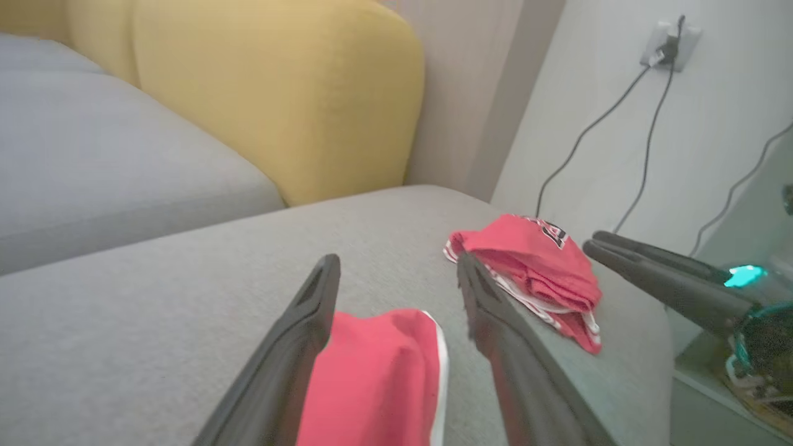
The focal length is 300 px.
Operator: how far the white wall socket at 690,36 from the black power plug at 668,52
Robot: 4.8 cm.
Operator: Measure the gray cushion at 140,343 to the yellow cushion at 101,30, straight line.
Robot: 178.2 cm.
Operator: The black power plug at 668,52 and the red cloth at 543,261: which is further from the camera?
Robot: The black power plug.
